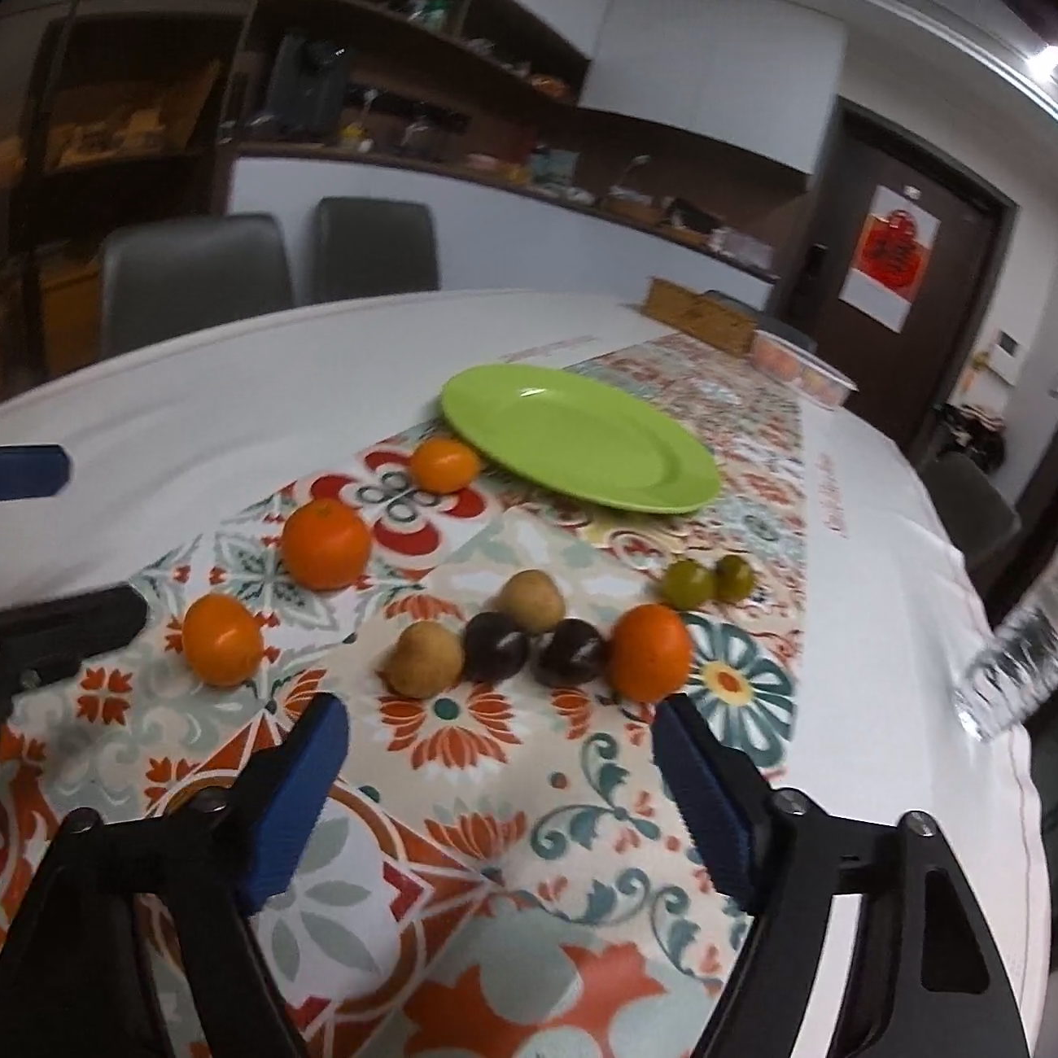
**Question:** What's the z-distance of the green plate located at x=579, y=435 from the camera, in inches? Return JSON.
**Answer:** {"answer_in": 15}

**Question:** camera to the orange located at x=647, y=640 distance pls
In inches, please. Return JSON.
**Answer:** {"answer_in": 7}

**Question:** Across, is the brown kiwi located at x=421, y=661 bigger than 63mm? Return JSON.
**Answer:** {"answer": false}

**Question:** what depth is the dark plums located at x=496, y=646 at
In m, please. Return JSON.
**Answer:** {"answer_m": 0.19}

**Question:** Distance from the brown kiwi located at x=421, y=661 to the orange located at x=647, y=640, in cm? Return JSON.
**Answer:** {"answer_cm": 9}

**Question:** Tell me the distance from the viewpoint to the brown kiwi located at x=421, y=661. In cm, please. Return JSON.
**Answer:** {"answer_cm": 17}

